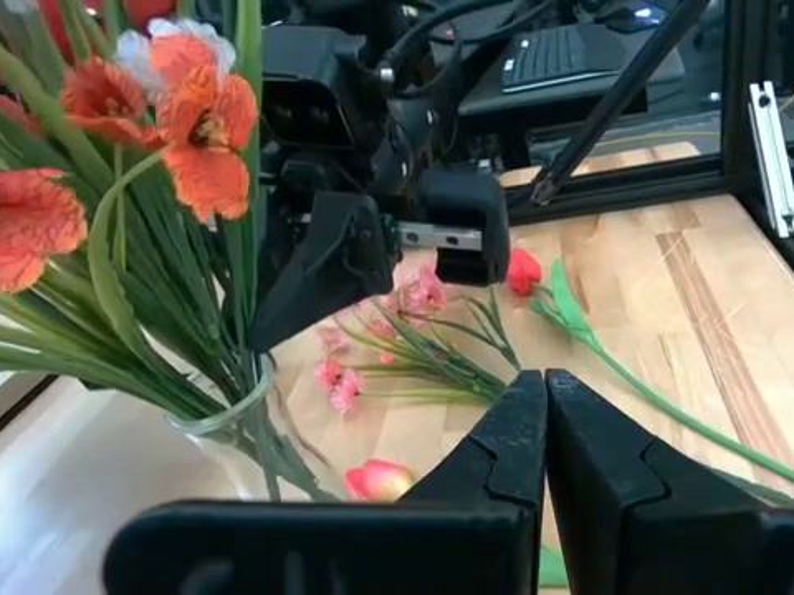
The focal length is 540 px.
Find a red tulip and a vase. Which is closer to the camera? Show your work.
Red tulip: at (526, 271), depth ≈ 48.2 cm
Vase: at (250, 440), depth ≈ 20.7 cm
Compare the depths: 20.7 < 48.2
Closer: vase
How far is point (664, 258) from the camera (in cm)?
50.2
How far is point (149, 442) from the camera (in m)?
0.433
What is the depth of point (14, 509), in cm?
40.0
